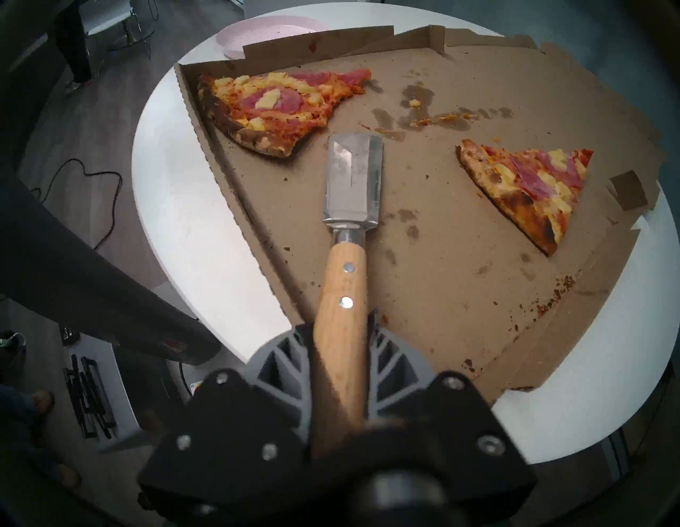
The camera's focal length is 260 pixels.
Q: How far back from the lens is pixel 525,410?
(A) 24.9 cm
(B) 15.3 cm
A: (B) 15.3 cm
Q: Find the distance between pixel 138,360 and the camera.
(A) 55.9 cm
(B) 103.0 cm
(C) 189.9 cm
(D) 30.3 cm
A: (A) 55.9 cm
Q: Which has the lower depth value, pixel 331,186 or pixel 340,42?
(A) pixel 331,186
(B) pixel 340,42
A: (A) pixel 331,186
